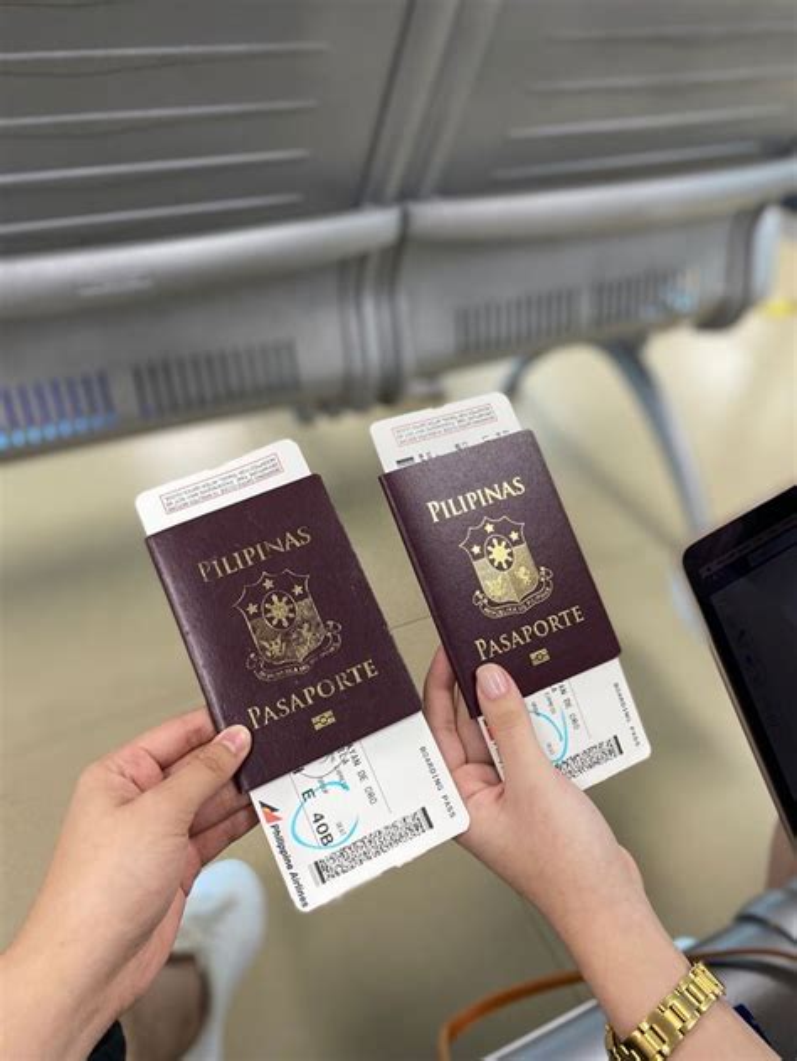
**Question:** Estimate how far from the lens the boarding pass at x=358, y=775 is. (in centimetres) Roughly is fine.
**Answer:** 59

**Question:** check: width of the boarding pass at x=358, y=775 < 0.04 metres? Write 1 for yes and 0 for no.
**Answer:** 0

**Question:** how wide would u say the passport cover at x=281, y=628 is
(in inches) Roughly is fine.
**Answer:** 3

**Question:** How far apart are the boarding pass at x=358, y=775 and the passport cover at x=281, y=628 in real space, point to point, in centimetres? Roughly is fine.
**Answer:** 8

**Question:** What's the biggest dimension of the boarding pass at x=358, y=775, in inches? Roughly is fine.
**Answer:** 8

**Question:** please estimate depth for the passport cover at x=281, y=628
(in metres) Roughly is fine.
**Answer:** 0.59

